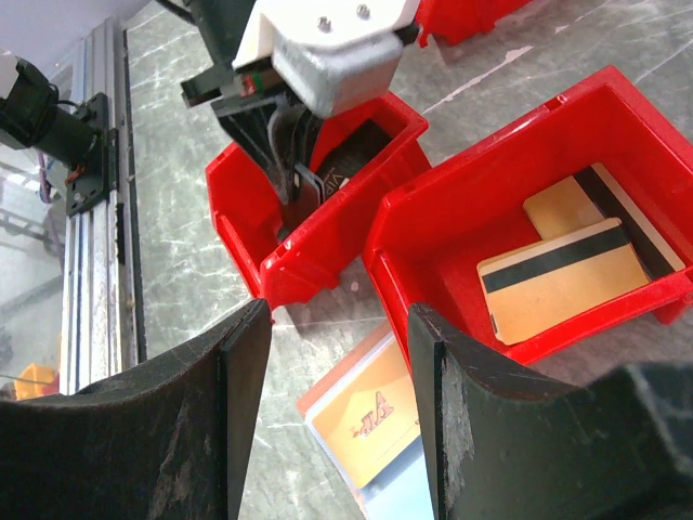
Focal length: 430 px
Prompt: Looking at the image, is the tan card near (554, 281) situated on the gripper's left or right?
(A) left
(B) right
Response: (B) right

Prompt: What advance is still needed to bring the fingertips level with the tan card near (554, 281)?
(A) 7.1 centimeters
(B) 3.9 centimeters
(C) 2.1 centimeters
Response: (A) 7.1 centimeters

